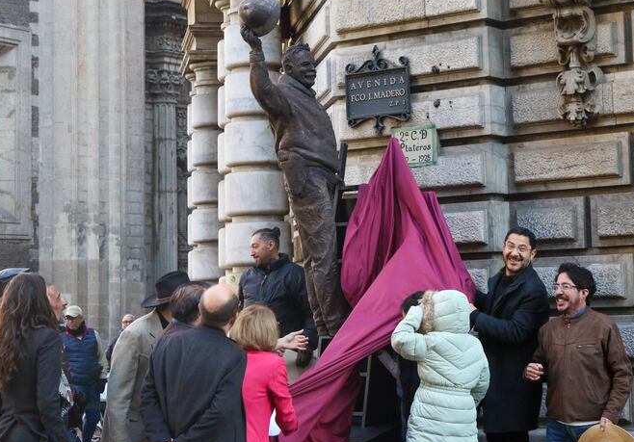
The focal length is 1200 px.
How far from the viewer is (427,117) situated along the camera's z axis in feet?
31.4

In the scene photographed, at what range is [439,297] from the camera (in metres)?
6.92

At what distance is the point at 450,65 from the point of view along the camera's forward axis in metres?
9.47

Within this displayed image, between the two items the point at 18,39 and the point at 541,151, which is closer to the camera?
the point at 541,151

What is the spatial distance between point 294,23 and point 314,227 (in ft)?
14.5

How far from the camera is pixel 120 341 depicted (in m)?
6.98

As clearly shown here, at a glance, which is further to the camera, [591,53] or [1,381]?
[591,53]

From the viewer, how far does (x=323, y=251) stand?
8.34 meters

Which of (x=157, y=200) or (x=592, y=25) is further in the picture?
(x=157, y=200)

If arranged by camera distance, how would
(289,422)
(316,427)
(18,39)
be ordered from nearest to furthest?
(289,422), (316,427), (18,39)

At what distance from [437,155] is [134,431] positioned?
3743 mm

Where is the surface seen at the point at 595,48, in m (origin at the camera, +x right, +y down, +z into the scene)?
(2.07, -1.28, 8.92)

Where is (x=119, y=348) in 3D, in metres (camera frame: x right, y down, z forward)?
(-1.14, 0.73, 6.93)

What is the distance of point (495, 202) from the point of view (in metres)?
9.32

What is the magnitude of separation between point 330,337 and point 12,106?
18267 millimetres

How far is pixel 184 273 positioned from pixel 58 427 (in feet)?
4.79

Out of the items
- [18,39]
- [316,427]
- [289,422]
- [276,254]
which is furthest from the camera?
[18,39]

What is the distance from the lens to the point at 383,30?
9.80m

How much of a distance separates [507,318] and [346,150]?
1.95 meters

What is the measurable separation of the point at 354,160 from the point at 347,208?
4.47 feet

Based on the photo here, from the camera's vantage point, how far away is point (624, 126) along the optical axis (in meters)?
8.88

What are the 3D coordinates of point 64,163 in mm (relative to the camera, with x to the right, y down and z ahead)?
(-5421, -1239, 25706)

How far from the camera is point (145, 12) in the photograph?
28.8 meters
